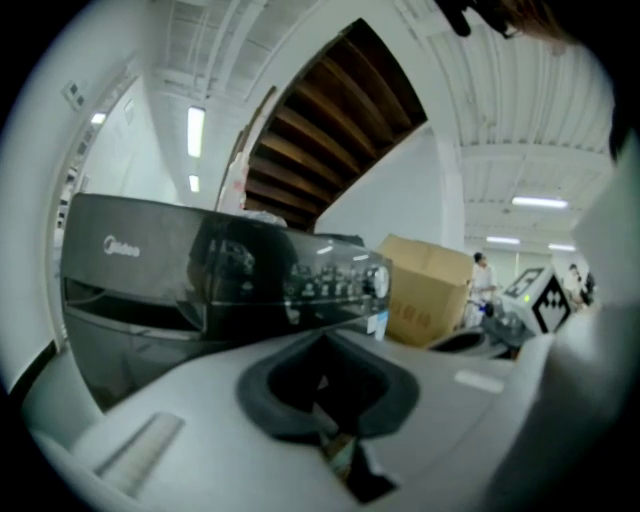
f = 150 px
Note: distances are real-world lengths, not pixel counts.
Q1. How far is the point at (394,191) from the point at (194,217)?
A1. 182 cm

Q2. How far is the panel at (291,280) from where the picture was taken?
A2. 18 cm

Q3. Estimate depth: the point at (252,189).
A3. 150 cm

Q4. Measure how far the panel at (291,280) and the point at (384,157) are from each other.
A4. 205 cm

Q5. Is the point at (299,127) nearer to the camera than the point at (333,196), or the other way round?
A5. The point at (299,127)

